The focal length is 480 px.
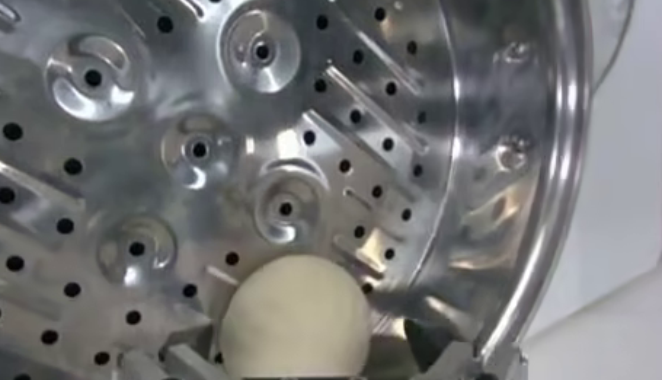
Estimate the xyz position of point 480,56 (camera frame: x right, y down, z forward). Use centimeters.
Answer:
(7.2, -6.4, 24.4)

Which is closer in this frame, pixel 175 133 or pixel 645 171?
pixel 175 133

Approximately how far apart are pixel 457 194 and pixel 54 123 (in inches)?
7.88

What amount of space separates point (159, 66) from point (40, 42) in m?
0.044

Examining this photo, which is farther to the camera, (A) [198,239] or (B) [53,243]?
(A) [198,239]

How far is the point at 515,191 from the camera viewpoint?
0.781 feet

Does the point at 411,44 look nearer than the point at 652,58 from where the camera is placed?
Yes

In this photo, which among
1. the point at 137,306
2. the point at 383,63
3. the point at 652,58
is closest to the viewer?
the point at 137,306

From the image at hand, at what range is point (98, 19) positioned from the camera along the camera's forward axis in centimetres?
18.3

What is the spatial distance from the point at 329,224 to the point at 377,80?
0.077 meters

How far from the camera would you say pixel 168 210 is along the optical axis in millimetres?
209

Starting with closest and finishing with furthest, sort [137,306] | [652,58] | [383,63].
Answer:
[137,306] < [383,63] < [652,58]

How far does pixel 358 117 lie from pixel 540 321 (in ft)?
1.438

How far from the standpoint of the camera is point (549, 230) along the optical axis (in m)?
0.225

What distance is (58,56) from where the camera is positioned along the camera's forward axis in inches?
7.05

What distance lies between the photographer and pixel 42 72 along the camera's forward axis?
0.582ft

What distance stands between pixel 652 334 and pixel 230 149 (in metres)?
0.544

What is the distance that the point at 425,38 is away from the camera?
25.6 cm

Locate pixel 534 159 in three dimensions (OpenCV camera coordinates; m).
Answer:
(0.093, -0.014, 0.229)

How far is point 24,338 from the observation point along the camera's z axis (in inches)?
7.48

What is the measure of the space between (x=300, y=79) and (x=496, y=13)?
0.092 m

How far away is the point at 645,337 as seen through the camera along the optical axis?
541mm

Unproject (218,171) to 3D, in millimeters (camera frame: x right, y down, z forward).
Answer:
(-52, -9, 217)
